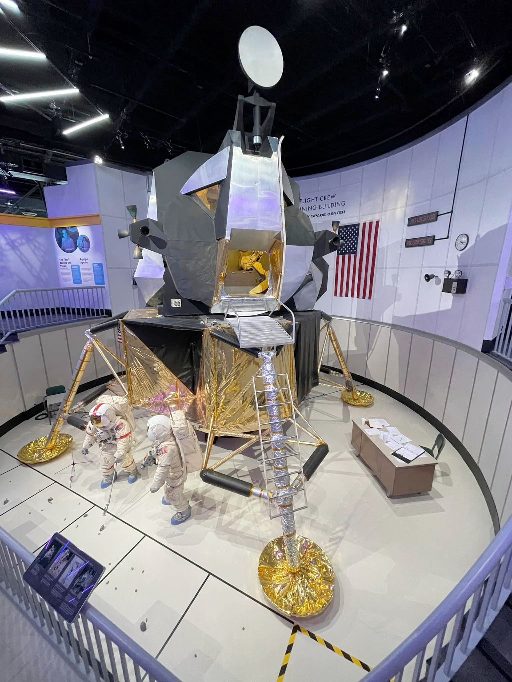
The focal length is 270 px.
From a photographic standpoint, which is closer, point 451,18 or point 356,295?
point 451,18

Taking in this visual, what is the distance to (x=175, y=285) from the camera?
4.03m

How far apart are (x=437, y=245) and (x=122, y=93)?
626 centimetres

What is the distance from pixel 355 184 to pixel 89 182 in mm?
6819

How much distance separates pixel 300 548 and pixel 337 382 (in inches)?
198

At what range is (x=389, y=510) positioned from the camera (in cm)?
355

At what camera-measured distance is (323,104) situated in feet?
15.7

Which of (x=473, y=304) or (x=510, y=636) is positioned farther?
(x=473, y=304)

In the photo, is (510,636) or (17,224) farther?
(17,224)

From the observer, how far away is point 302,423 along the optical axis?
5.43 meters

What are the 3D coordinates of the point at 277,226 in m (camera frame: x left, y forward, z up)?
(-0.28, 3.53, 1.48)

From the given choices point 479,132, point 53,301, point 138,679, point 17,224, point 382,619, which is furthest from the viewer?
point 17,224

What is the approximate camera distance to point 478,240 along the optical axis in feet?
14.6

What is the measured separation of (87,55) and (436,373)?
24.7 ft

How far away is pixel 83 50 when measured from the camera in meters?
3.79

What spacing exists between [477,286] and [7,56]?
7.98m

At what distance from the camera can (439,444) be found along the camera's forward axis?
13.3ft

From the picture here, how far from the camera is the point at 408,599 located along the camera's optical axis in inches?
102

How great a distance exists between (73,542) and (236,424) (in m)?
2.31

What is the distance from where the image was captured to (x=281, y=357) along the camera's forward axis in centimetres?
379

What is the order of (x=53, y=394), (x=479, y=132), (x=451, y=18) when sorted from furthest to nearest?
(x=53, y=394), (x=479, y=132), (x=451, y=18)

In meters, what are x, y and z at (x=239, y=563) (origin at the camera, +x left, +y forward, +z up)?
(0.17, 2.92, -2.38)

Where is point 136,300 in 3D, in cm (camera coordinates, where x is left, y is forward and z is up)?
(358, 816, 122)
